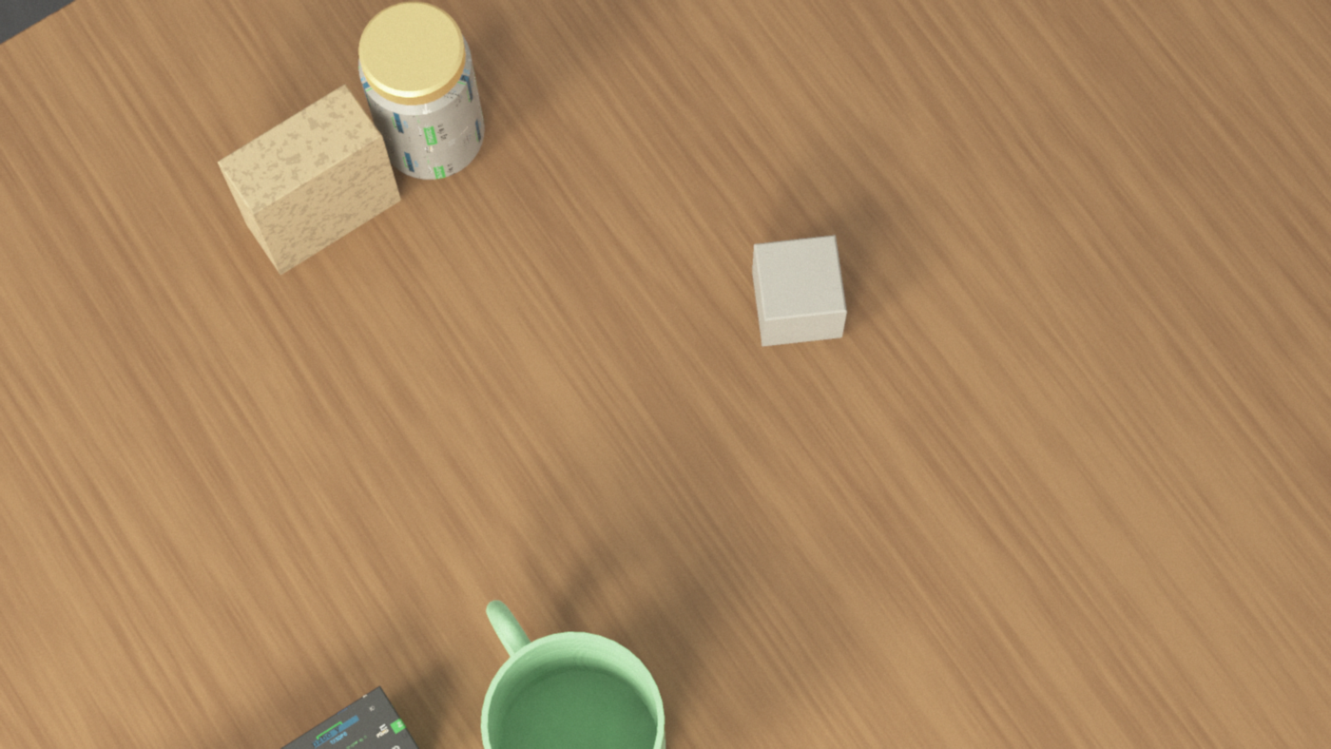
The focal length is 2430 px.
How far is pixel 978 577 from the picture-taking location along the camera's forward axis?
1304 millimetres

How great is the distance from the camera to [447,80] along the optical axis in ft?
4.181

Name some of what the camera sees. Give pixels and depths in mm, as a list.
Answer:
- block (799,290): 1309 mm
- box (312,179): 1282 mm

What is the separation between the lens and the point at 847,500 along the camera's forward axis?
131.8 cm

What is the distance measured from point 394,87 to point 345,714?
0.326 meters

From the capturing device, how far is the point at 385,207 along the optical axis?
1.370 m

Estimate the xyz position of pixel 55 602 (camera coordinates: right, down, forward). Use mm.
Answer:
(-327, 122, 1305)

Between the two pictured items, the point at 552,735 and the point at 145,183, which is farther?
the point at 145,183

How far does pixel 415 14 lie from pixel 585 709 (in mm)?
377

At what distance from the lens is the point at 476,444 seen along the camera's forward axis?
1330 millimetres

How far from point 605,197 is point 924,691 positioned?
0.330 metres

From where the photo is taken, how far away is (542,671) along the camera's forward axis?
1.264 metres

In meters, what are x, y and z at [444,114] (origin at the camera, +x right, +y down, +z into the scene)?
(-0.118, -0.139, 1.299)

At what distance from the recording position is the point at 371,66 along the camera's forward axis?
1276 millimetres

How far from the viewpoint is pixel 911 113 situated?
138.9 cm

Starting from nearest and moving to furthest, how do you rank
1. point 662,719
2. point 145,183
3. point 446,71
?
point 662,719
point 446,71
point 145,183

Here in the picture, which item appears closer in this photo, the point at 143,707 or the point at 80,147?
the point at 143,707
